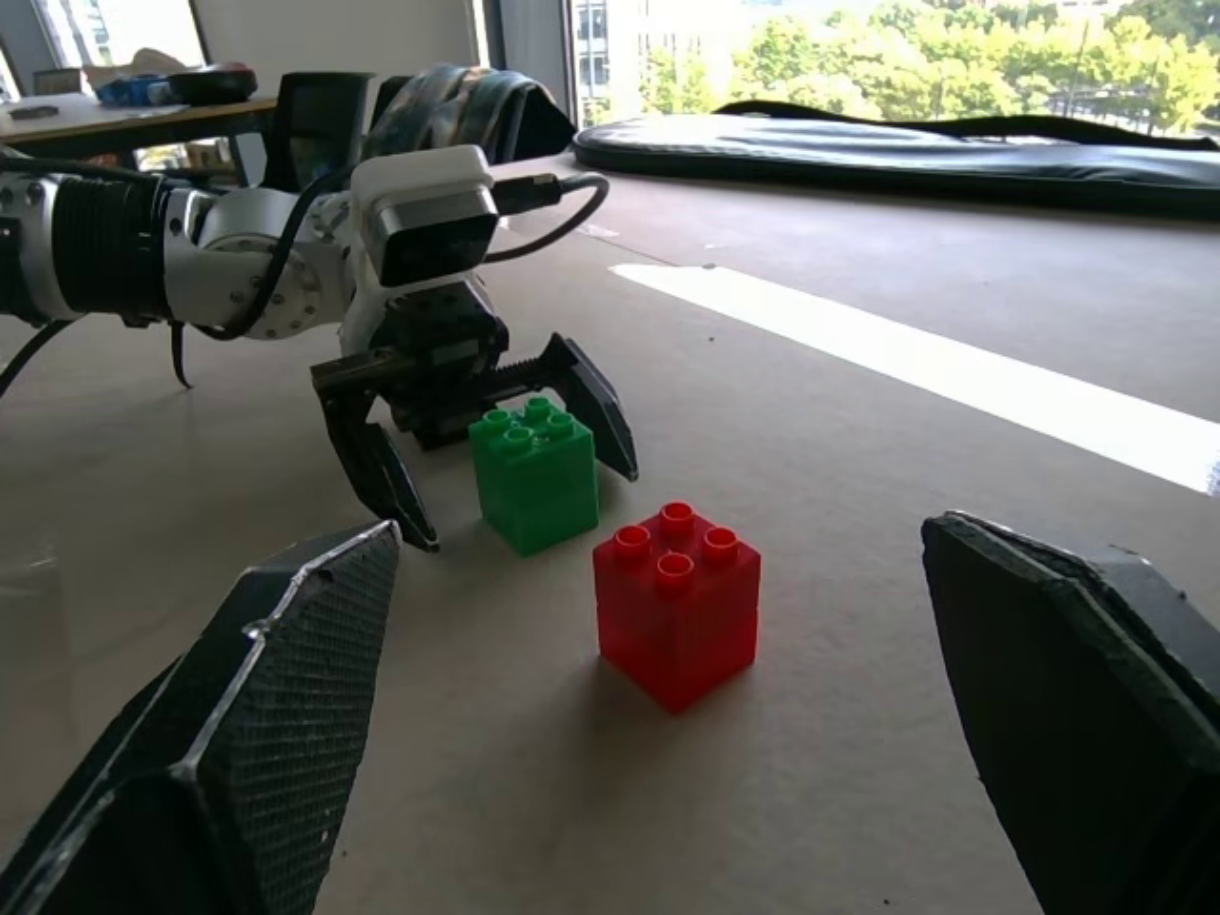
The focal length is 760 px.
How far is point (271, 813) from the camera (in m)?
0.065
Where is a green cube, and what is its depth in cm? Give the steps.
Position in the image: (536, 466)
Opposite edges: (526, 408), (549, 546)
Size in the image = √((549 - 526)² + (546 - 408)²) = 140 px
Physical size ≈ 4.8 cm
Depth = focal length · physical size / size in the image = 760 · 4.8 / 140 = 26.1 cm
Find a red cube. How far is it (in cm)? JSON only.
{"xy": [675, 576], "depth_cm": 17.9}
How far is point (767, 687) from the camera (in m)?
0.203
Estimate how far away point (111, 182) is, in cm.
32.0
